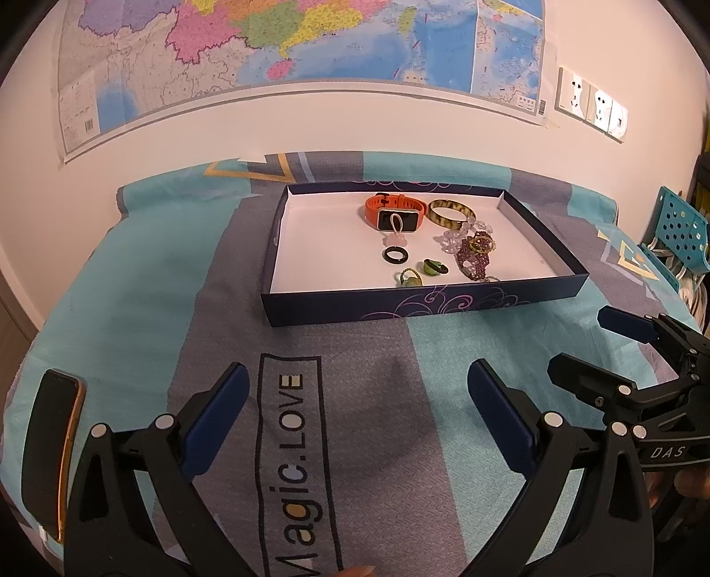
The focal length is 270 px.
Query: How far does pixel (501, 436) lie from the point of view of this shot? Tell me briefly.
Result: Pixel (501, 436) sits 72 mm from the camera.
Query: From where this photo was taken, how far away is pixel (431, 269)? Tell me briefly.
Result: The range from the camera to pixel (431, 269) is 227 mm.
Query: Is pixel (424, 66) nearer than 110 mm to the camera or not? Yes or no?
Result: No.
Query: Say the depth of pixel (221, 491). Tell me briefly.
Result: The camera is separated from pixel (221, 491) by 100 mm.
